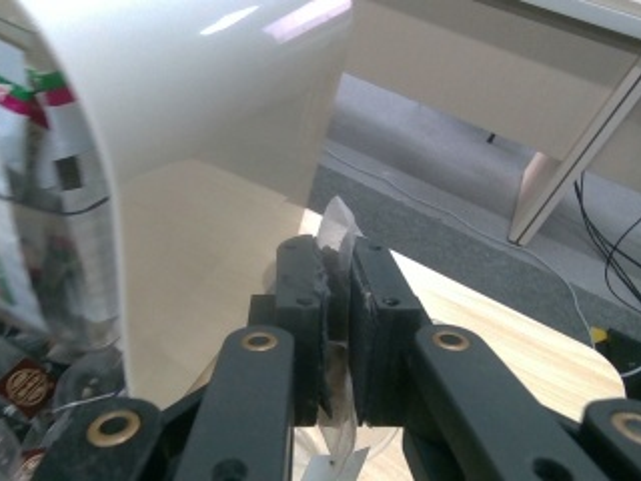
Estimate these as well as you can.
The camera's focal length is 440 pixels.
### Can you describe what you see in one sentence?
My dark gripper is closed around a piece of clear, thin material above a light wooden surface, next to a large glossy white curved object, with a desk and cables in the background.

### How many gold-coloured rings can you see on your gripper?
I can see four gold-coloured rings on my gripper.

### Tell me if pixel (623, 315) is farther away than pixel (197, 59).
Yes.

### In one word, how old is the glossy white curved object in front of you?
Unknown.

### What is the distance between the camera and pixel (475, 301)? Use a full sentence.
The estimated depth of pixel (475, 301) from the camera is 0.35 metres.

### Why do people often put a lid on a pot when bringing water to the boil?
A lid keeps heat in, so the water boils sooner.

